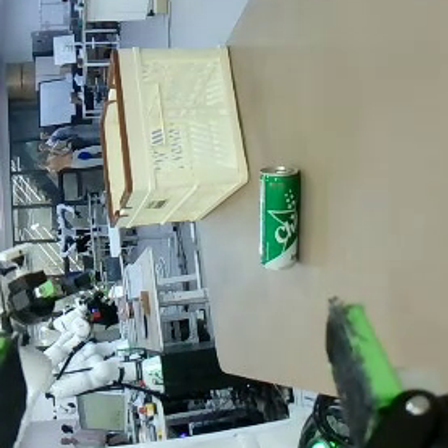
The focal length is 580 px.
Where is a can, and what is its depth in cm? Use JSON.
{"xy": [280, 215], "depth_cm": 77.2}
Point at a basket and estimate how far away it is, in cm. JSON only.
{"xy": [181, 149], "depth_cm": 95.3}
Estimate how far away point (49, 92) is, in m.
5.23
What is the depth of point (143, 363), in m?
3.09
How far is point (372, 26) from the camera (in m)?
0.55
